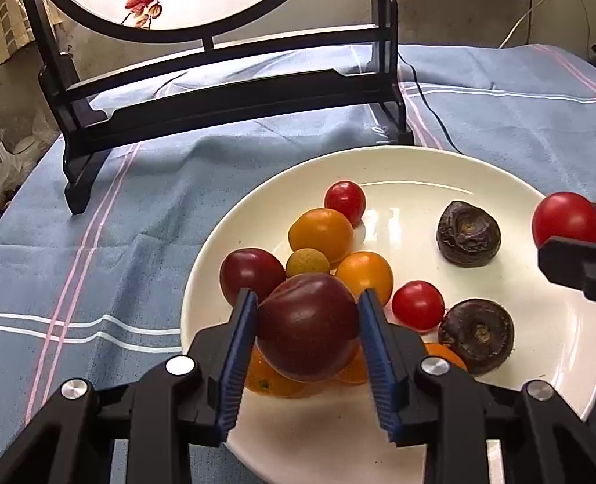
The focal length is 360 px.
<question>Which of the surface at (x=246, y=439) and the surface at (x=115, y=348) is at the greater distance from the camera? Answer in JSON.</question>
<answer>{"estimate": "surface at (x=115, y=348)"}</answer>
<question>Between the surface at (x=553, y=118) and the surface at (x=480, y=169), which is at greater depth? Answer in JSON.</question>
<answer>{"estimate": "surface at (x=553, y=118)"}</answer>
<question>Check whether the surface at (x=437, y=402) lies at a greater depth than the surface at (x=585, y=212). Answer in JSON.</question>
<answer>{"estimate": false}</answer>
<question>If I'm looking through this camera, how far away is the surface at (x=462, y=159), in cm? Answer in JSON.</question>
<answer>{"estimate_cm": 25.3}</answer>
